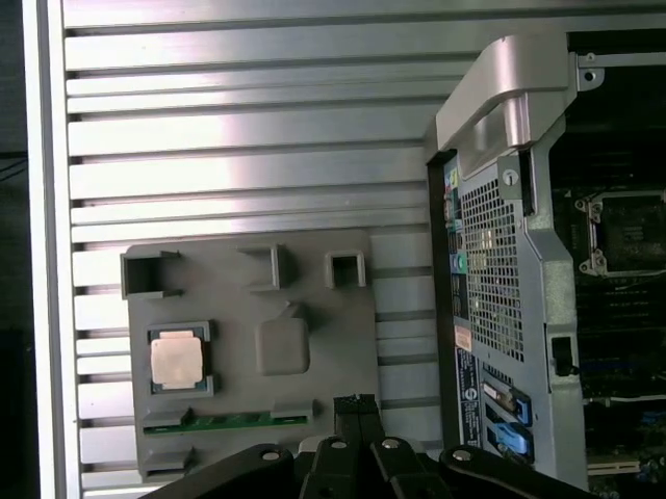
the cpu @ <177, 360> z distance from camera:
35 centimetres
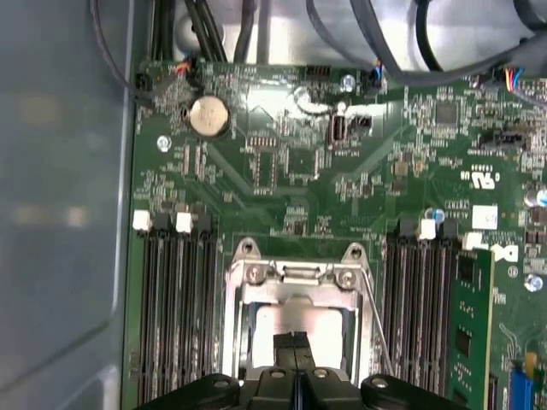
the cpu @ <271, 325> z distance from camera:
17 centimetres
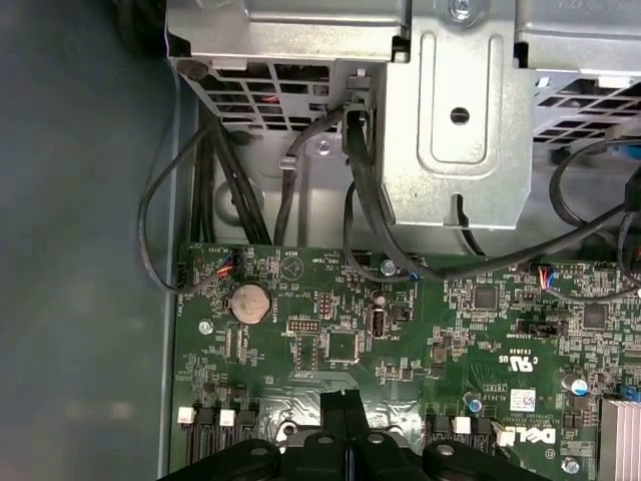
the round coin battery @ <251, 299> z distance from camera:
20 centimetres
